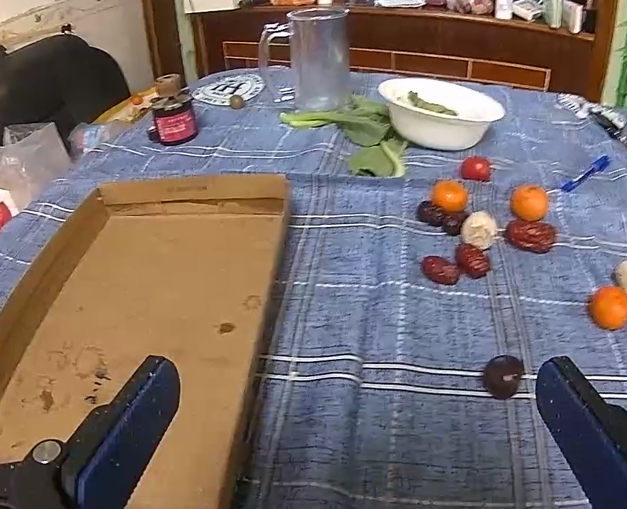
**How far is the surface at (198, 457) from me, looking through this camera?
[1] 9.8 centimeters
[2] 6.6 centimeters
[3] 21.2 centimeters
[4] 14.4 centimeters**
3

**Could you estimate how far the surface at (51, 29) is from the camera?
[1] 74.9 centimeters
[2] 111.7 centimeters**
2

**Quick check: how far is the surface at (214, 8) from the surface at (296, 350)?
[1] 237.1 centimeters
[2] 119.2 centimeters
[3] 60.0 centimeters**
2

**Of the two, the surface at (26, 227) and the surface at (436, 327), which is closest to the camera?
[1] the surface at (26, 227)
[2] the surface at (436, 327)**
2

